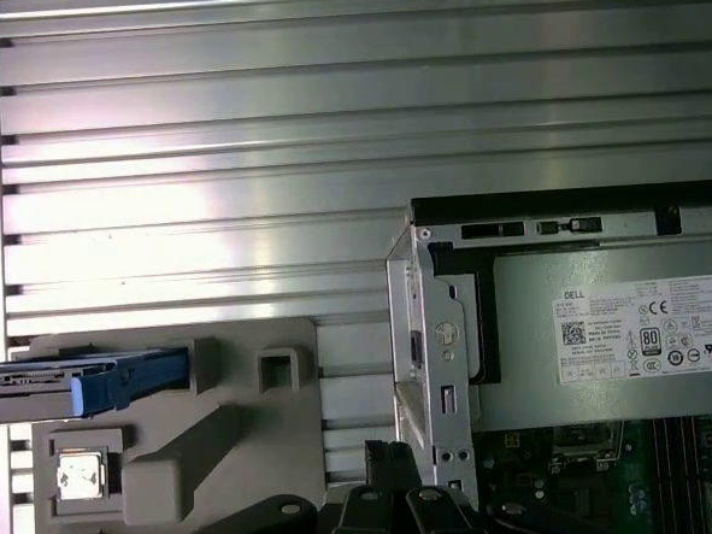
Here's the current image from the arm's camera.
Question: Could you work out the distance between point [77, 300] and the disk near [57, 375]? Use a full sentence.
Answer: The Euclidean distance from point [77, 300] to the disk near [57, 375] measures 17.8 cm.

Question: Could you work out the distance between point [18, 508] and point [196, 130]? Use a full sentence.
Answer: The Euclidean distance from point [18, 508] to point [196, 130] measures 31.9 cm.

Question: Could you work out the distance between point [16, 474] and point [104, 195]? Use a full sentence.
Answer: The Euclidean distance from point [16, 474] to point [104, 195] measures 22.3 cm.

